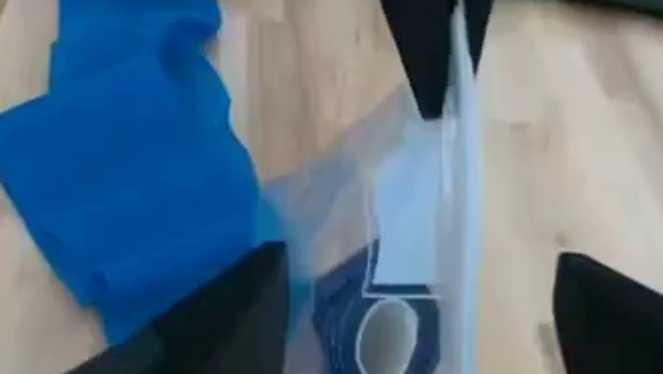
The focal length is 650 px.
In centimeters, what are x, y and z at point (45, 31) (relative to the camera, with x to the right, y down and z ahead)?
(-17.3, -9.5, 39.8)

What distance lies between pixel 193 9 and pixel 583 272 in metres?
0.37

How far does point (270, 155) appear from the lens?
38.6cm

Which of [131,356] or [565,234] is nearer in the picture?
[131,356]

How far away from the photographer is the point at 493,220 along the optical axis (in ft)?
1.32

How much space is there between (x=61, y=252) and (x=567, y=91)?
0.38 meters

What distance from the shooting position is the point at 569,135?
472 millimetres

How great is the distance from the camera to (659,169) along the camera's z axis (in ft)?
1.56

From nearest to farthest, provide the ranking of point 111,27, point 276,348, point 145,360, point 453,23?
point 145,360 < point 276,348 < point 453,23 < point 111,27

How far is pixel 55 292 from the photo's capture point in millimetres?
304

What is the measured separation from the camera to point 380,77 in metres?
0.46

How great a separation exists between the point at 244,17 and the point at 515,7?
9.86 inches

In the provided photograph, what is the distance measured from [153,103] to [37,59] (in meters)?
0.08

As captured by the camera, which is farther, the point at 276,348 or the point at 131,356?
the point at 276,348

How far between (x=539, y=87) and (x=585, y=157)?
0.232 ft

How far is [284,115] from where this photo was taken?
0.41 metres

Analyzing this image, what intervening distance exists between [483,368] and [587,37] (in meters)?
0.35

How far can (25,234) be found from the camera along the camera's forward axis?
1.041ft

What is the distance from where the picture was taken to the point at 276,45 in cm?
44.6

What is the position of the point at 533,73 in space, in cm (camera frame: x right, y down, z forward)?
(16.1, -9.1, 50.7)

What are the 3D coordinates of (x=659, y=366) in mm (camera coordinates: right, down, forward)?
(37, 20, 72)

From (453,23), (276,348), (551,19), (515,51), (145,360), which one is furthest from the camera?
(551,19)

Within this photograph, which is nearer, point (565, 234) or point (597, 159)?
point (565, 234)
